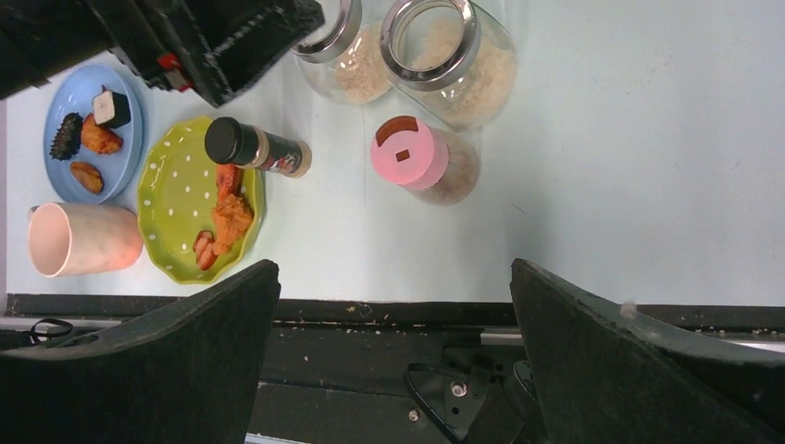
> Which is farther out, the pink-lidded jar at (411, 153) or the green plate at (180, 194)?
green plate
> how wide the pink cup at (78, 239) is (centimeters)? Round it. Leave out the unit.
8
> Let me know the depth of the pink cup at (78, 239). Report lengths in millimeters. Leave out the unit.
447
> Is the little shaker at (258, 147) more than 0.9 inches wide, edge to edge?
yep
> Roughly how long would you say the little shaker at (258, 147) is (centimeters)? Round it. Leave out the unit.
11
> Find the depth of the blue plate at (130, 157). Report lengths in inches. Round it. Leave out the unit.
20
